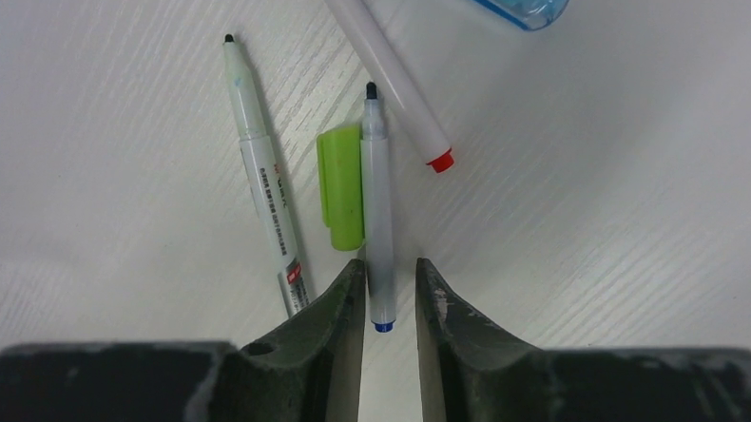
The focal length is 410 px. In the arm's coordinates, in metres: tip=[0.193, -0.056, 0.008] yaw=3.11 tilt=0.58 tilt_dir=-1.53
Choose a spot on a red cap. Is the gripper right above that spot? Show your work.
Red cap: at (440, 163)
Going straight down, the gripper lands at: (389, 268)
Offset right in the picture ≈ 0.017 m
Offset up in the picture ≈ 0.039 m
Picture right, in the arm's axes = (cos(yaw), sin(yaw)) = (cos(3.11), sin(3.11)) = (-1.000, 0.032)
Picture up, in the arm's axes = (-sin(yaw), cos(yaw)) = (-0.032, -1.000)
Move = offset right * picture right + offset up * picture up = 0.017 * (-1.000, 0.032) + 0.039 * (-0.032, -1.000) = (-0.018, -0.038) m
Goal = tip + move = (0.193, -0.056) + (-0.018, -0.038) = (0.175, -0.094) m
Length of the move = sqrt((-0.018)^2 + (-0.038)^2) = 0.042 m
Lined up (within 0.02 m)? 0.042 >= 0.02, so no
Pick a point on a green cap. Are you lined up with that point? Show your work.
Green cap: at (336, 143)
Going straight down, the gripper lands at: (389, 268)
Offset right in the picture ≈ -0.015 m
Offset up in the picture ≈ 0.046 m
Picture right, in the arm's axes = (cos(yaw), sin(yaw)) = (cos(3.11), sin(3.11)) = (-1.000, 0.032)
Picture up, in the arm's axes = (-sin(yaw), cos(yaw)) = (-0.032, -1.000)
Move = offset right * picture right + offset up * picture up = -0.015 * (-1.000, 0.032) + 0.046 * (-0.032, -1.000) = (0.014, -0.046) m
Goal = tip + move = (0.193, -0.056) + (0.014, -0.046) = (0.207, -0.102) m
Length of the move = sqrt(0.014^2 + (-0.046)^2) = 0.048 m
Lined up (within 0.02 m)? 0.048 >= 0.02, so no
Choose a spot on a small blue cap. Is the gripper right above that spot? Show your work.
Small blue cap: at (384, 327)
Going straight down, the gripper lands at: (389, 268)
Offset right in the picture ≈ -0.002 m
Offset up in the picture ≈ -0.024 m
Picture right, in the arm's axes = (cos(yaw), sin(yaw)) = (cos(3.11), sin(3.11)) = (-1.000, 0.032)
Picture up, in the arm's axes = (-sin(yaw), cos(yaw)) = (-0.032, -1.000)
Move = offset right * picture right + offset up * picture up = -0.002 * (-1.000, 0.032) + (-0.024) * (-0.032, -1.000) = (0.003, 0.024) m
Goal = tip + move = (0.193, -0.056) + (0.003, 0.024) = (0.196, -0.032) m
Length of the move = sqrt(0.003^2 + 0.024^2) = 0.024 m
Lined up (within 0.02 m)? 0.024 >= 0.02, so no
